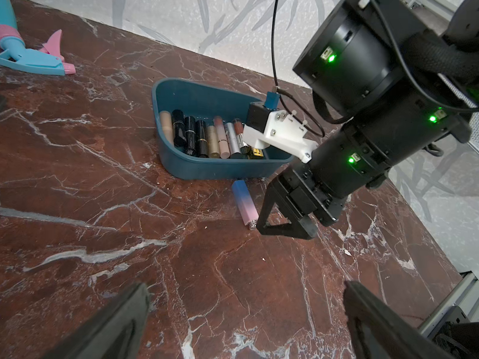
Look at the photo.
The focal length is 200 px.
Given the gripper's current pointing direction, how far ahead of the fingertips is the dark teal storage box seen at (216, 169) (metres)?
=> 0.215 m
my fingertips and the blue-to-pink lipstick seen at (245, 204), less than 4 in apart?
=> no
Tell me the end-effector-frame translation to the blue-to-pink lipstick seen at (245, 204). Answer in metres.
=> right: 0.002 m, down: 0.092 m and forward: 0.208 m
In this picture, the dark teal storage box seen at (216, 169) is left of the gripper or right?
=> left
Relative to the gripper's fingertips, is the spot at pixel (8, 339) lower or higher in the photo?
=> lower
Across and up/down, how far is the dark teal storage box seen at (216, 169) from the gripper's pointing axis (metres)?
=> left: 0.041 m and down: 0.038 m
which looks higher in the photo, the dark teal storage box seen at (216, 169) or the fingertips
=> the dark teal storage box seen at (216, 169)
